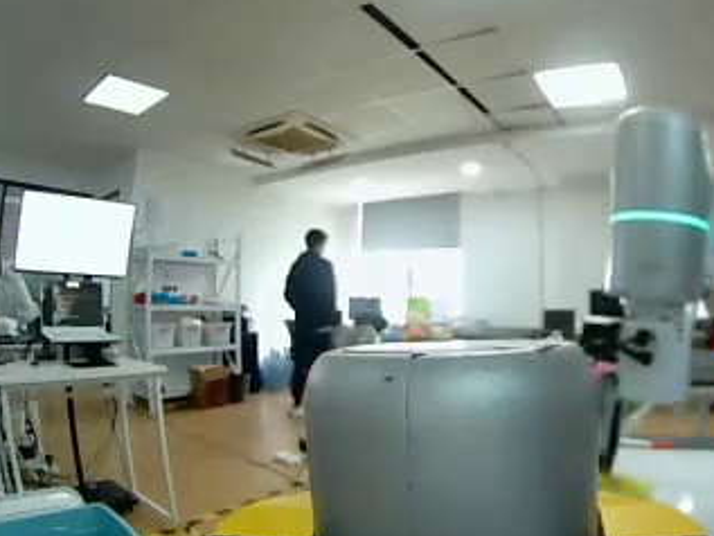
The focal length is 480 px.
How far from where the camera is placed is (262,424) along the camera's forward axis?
376.3 cm

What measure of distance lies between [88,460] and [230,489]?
1037 mm

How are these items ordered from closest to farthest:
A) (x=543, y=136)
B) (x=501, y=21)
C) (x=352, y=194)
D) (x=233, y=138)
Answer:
(x=501, y=21), (x=543, y=136), (x=233, y=138), (x=352, y=194)

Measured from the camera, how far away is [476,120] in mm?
3981

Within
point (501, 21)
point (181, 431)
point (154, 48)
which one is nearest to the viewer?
point (501, 21)

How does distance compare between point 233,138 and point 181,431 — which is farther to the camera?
point 233,138

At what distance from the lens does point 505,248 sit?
15.939 ft

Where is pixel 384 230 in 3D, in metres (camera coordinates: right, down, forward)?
(0.318, -0.443, 5.713)

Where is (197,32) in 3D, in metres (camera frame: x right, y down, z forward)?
(-1.074, -1.450, 2.632)

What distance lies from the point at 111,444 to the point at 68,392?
3.734 ft

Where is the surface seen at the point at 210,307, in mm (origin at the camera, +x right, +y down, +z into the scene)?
(-1510, 380, 4720)

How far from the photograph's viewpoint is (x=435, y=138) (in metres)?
4.448

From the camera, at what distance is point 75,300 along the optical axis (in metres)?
2.007

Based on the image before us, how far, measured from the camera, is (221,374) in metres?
4.506

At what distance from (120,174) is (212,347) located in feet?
7.027

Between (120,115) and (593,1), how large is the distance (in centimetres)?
376.0

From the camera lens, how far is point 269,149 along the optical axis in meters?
4.800

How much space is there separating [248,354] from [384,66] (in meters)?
3.409

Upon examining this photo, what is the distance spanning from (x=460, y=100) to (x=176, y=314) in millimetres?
3403

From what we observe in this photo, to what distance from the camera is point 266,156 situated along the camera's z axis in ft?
16.415

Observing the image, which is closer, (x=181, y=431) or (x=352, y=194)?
(x=181, y=431)

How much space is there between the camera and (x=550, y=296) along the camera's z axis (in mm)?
4537

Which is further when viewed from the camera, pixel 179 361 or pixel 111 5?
pixel 179 361
